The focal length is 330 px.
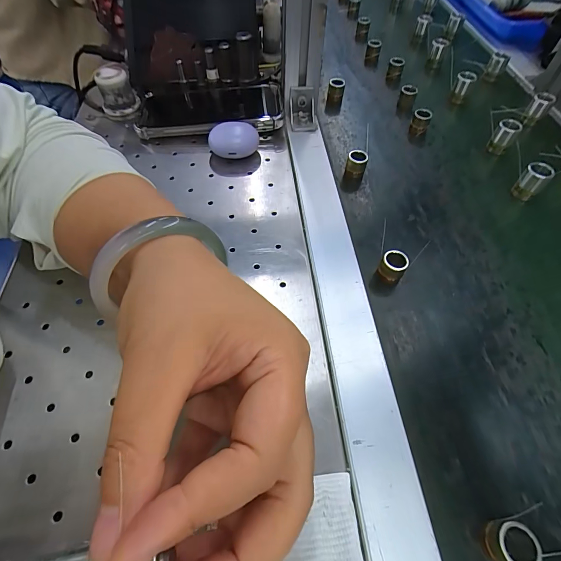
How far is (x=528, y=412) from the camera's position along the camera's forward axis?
0.222 m

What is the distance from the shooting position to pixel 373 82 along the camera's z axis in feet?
1.534

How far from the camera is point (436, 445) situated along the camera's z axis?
20.9 cm

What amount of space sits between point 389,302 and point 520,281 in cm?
11.9

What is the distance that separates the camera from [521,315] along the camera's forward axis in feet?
0.867

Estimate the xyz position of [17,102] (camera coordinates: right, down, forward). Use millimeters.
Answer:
(-180, -122, 226)

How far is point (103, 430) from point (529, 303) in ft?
1.083

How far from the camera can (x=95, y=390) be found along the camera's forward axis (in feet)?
0.725

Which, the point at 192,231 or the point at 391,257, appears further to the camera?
the point at 391,257

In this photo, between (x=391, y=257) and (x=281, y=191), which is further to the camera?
(x=281, y=191)

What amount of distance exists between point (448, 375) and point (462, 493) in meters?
0.072

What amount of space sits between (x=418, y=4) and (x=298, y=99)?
18.44 inches

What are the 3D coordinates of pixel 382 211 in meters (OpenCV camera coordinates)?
(0.100, -0.067, 0.325)

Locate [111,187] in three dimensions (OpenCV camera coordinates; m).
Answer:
(-0.104, -0.058, 0.204)

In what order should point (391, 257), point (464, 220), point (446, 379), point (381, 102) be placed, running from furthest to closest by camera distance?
point (381, 102) > point (464, 220) > point (391, 257) > point (446, 379)

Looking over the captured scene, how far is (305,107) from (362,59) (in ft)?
0.635

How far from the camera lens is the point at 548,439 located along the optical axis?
0.698 ft

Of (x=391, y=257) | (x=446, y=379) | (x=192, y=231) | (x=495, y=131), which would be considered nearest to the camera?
(x=192, y=231)

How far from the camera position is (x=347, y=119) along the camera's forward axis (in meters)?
0.409

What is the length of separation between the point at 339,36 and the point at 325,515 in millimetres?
644

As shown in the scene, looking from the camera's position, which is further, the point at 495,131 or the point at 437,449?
the point at 495,131

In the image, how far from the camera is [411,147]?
0.388m

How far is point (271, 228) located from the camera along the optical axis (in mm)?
303
